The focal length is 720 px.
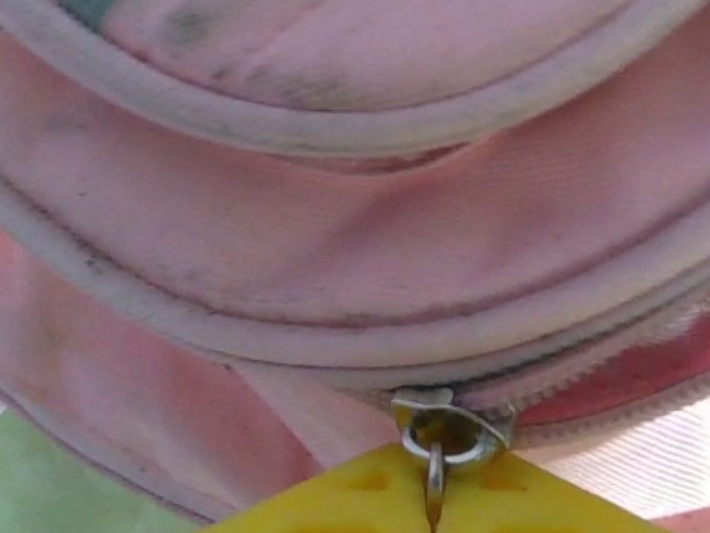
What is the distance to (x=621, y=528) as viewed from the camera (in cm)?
6.9

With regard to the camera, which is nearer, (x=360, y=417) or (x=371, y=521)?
(x=371, y=521)

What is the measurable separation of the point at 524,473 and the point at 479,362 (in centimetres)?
1.3

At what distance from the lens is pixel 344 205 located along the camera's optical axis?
8.7cm

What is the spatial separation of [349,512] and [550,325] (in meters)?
0.029

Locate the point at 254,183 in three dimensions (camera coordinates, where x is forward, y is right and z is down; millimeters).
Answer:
(89, -12, -10)

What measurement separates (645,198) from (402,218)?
0.092ft

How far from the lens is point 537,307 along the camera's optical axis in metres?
0.077

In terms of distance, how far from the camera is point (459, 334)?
8.0 centimetres

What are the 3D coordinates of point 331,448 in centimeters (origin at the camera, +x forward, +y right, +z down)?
(10.3, -0.3, 2.5)

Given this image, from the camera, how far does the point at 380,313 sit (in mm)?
84

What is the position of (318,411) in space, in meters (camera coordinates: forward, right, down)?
(0.099, -0.005, 0.019)

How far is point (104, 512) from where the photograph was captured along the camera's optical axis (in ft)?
0.669

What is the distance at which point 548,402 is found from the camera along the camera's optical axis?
0.289 feet

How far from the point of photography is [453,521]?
72 mm

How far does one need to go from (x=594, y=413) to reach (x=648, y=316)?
1.6 cm

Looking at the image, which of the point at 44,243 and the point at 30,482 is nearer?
the point at 44,243

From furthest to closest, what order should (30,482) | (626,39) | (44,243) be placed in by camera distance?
(30,482) > (44,243) > (626,39)

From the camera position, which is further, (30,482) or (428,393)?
(30,482)

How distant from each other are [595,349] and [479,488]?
0.021 metres

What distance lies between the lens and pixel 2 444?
20.7 cm

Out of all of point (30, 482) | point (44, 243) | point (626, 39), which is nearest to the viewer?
point (626, 39)
